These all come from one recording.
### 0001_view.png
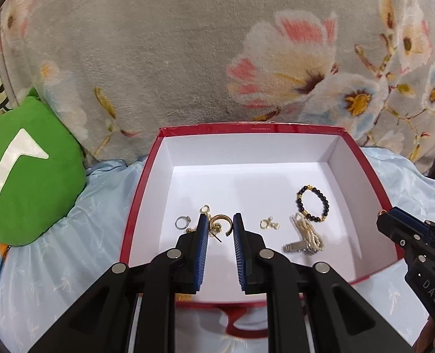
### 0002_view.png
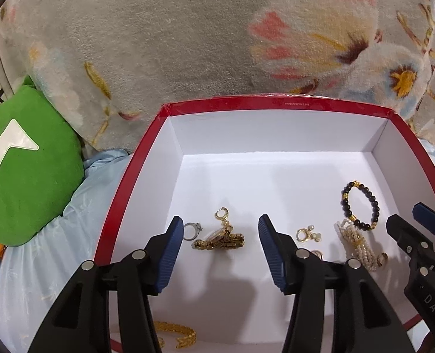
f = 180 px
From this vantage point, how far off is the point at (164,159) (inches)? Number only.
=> 8.3
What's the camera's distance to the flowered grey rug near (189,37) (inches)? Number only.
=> 6.7
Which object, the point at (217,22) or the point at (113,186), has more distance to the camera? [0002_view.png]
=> point at (113,186)
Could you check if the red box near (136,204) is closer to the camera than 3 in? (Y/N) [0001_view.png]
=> N
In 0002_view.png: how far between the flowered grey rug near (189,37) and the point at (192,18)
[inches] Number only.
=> 1.0
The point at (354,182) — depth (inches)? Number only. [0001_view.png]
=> 9.8
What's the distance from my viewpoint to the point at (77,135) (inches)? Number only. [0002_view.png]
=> 11.1
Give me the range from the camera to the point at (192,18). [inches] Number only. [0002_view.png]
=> 5.8
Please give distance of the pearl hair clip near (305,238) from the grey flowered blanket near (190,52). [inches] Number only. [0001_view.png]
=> 12.4
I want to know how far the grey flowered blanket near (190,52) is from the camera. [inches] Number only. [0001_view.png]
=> 8.7
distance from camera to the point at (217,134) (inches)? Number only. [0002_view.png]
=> 9.4
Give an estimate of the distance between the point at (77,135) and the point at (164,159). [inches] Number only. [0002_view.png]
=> 9.2
